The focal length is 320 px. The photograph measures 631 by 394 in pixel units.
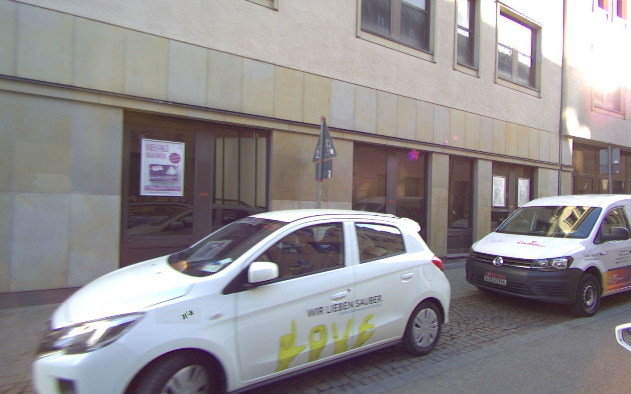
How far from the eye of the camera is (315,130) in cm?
645

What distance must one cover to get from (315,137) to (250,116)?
135 cm

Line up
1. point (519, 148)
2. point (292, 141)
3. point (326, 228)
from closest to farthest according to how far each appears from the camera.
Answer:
1. point (326, 228)
2. point (292, 141)
3. point (519, 148)

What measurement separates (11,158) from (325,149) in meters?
4.60

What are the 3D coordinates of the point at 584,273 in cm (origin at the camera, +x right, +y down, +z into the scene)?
(379, 102, 461)

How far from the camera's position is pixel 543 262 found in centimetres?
486

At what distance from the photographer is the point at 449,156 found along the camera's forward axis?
857cm

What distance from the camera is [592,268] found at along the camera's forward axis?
489 cm

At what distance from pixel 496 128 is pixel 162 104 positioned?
8.77 m

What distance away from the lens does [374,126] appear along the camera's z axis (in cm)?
722

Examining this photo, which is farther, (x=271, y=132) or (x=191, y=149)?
(x=271, y=132)

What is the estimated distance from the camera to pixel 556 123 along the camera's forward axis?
36.4 feet

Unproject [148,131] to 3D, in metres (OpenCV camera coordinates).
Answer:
(-2.70, -1.05, 5.17)

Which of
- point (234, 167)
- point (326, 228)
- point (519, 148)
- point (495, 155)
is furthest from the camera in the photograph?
point (519, 148)

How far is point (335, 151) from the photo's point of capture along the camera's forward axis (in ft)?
22.2

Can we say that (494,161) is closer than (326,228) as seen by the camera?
No

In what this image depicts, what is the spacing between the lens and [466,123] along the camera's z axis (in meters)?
8.79

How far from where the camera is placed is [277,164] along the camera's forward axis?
609cm

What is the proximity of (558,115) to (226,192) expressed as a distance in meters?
11.5

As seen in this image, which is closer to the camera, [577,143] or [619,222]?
[619,222]

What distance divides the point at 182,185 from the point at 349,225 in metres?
3.53

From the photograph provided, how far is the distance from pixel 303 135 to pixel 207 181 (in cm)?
201

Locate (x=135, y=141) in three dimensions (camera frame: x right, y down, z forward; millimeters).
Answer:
(-3018, -919, 5346)
